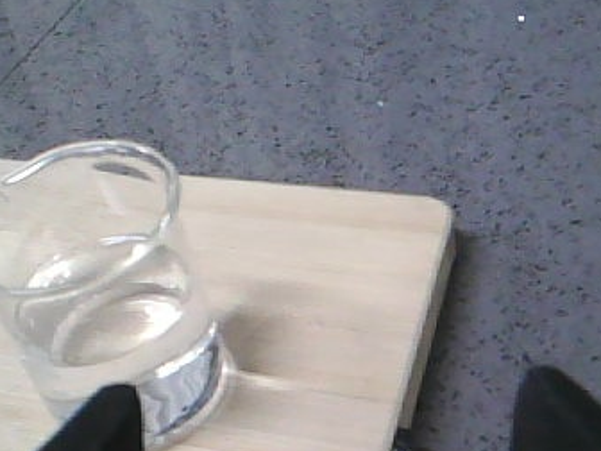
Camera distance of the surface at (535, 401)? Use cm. Approximately 10.6 cm.
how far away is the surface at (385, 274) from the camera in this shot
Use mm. It's roughly 241 mm from the lens.
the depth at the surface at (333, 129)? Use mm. Close to 332 mm.
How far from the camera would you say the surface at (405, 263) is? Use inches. About 9.6 in from the camera.
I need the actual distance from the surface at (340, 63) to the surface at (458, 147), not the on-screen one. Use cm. 8.0 cm
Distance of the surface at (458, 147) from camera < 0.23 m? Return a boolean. False
